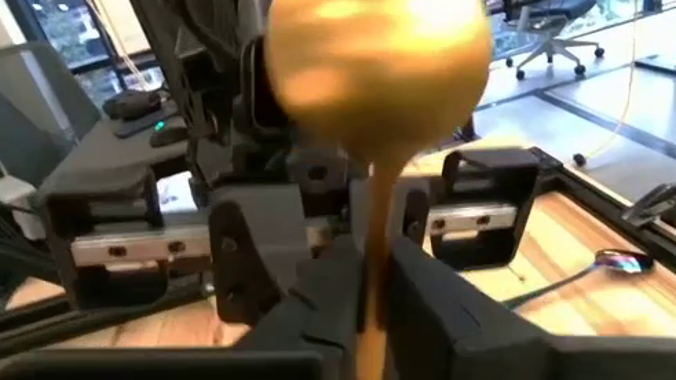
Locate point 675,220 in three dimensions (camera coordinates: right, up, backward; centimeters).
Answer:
(32.6, -3.0, -43.7)

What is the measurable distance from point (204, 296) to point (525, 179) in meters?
0.42

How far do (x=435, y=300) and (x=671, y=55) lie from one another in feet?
12.41

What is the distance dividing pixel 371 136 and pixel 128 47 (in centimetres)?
276.9

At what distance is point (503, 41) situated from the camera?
3.43 m

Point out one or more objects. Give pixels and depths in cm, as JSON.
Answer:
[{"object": "gold spoon", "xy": [379, 35], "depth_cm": 6.6}]

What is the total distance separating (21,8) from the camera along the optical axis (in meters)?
2.91

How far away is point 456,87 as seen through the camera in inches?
2.70

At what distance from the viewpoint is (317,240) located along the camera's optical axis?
168mm

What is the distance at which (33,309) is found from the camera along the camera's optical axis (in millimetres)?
536

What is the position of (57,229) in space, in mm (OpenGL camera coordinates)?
(-95, -13, -149)

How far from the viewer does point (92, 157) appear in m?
0.89

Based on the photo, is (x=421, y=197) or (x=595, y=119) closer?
(x=421, y=197)

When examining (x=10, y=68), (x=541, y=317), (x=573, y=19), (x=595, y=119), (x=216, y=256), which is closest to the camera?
(x=216, y=256)

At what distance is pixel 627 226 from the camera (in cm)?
43.4

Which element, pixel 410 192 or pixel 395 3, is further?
pixel 410 192

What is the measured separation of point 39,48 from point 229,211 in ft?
7.18

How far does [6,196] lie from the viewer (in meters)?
1.48
